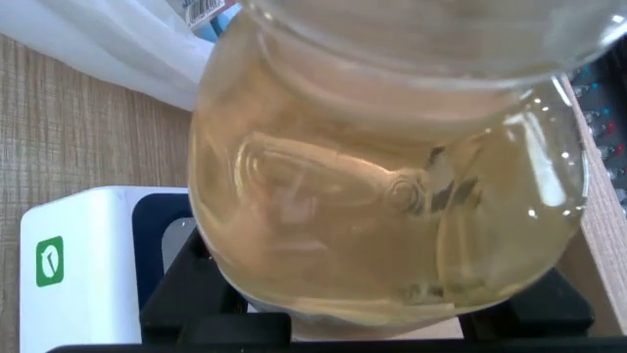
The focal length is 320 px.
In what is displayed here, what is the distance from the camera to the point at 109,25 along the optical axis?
5.55 inches

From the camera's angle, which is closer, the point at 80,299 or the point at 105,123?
the point at 80,299

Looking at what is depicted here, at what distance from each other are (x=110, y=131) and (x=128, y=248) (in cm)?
9.8

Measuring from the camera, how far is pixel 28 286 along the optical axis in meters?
0.124

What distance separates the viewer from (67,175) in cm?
15.7

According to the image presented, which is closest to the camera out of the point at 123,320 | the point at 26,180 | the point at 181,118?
the point at 123,320

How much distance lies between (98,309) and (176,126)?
147mm

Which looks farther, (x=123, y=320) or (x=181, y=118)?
(x=181, y=118)

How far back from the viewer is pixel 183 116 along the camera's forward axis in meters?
0.237

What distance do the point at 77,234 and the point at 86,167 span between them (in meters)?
0.063

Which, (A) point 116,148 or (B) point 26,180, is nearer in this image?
(B) point 26,180

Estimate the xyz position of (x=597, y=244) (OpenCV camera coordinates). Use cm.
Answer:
(20.7, 5.0, 22.7)

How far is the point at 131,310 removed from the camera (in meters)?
0.112

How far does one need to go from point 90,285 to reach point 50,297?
20 mm

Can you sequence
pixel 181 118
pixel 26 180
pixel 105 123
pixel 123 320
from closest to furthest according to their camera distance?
pixel 123 320, pixel 26 180, pixel 105 123, pixel 181 118

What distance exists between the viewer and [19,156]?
0.468 feet

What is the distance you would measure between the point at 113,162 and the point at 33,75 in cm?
5.4

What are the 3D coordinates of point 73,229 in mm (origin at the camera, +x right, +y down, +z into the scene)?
(-91, 21, 121)

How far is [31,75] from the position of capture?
15.7 centimetres

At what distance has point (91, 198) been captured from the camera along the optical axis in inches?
4.78

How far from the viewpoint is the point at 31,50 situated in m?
0.159

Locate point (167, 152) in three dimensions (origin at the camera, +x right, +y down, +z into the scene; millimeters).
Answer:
(-99, -15, 218)

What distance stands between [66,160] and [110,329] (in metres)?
0.097
